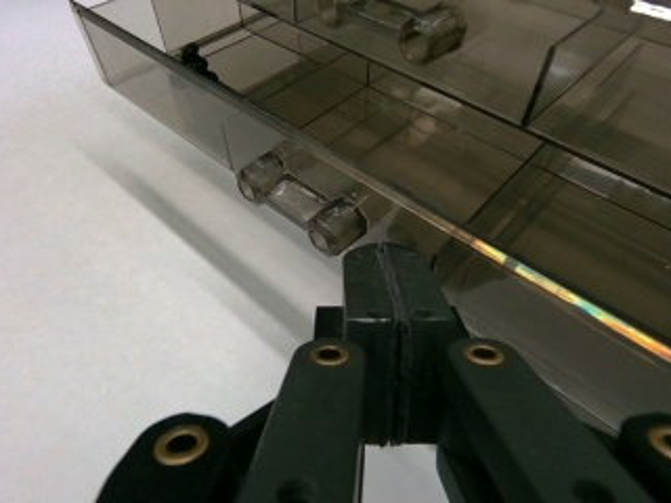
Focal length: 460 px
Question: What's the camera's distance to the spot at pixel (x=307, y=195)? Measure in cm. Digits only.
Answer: 10.4

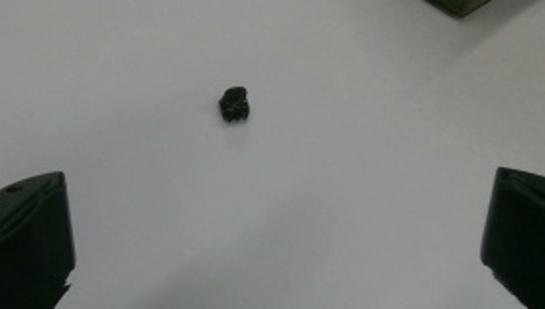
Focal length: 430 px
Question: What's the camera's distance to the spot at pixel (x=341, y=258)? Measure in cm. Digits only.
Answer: 15.8

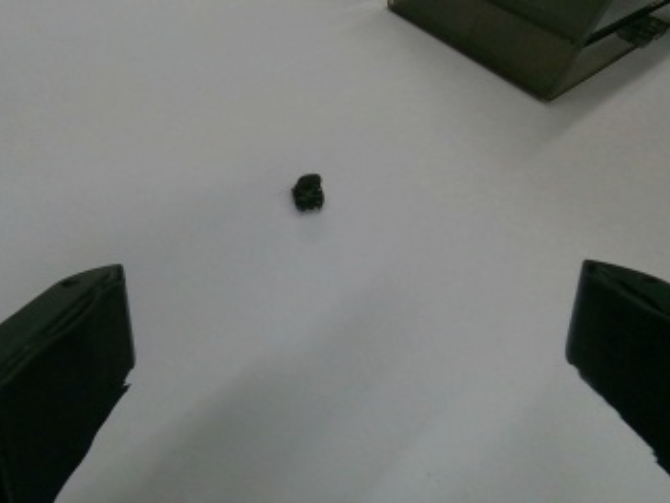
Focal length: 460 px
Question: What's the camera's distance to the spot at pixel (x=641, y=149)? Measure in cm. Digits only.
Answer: 26.5

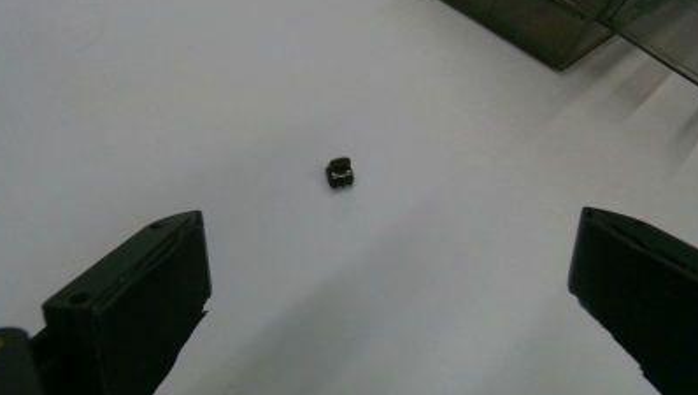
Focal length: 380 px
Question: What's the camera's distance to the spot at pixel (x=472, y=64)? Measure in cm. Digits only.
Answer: 24.6

